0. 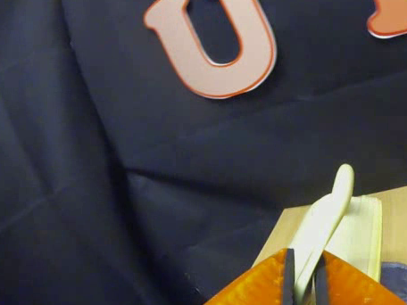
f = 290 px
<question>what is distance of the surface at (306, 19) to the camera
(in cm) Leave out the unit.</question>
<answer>29.5</answer>
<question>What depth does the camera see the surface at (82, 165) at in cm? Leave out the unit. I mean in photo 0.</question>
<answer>53.4</answer>
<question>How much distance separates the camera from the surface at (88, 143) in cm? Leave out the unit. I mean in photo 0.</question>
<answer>55.6</answer>
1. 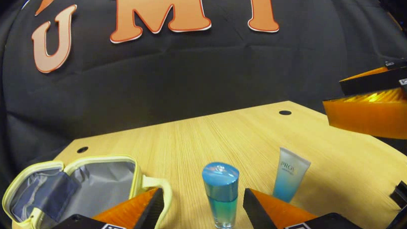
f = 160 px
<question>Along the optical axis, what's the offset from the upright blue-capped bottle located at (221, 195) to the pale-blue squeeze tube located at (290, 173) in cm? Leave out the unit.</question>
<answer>3.8</answer>
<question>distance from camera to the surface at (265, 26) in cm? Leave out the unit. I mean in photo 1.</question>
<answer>56.1</answer>
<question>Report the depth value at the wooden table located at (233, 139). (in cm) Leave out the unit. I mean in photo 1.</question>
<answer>48.9</answer>
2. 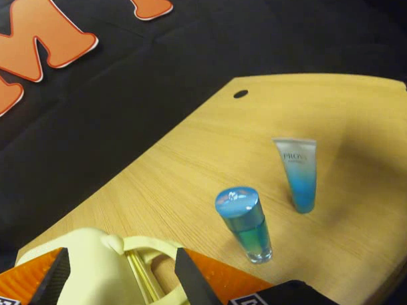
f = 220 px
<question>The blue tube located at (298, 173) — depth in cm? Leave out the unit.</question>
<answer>25.1</answer>
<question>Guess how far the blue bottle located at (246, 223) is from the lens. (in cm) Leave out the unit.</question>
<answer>18.4</answer>
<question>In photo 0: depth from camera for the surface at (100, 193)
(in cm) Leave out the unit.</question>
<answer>54.0</answer>
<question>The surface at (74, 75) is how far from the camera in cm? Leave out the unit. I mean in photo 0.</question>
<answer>56.6</answer>
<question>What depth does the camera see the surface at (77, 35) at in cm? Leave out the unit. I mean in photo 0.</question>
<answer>53.6</answer>
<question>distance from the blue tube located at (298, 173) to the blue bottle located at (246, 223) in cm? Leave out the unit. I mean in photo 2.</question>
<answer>11.3</answer>
